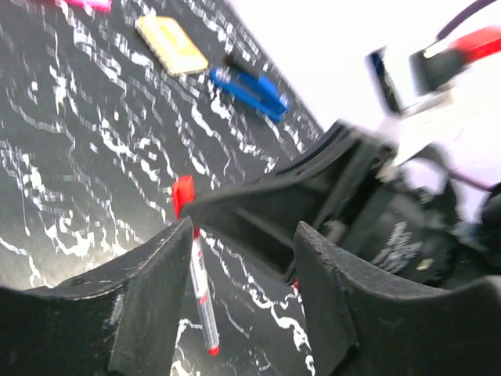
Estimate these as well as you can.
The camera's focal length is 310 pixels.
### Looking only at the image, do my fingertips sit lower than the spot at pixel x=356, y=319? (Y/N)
N

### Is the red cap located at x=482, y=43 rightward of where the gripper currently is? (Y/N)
Y

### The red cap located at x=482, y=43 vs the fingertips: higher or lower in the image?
higher

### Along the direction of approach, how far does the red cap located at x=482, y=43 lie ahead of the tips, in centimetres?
6

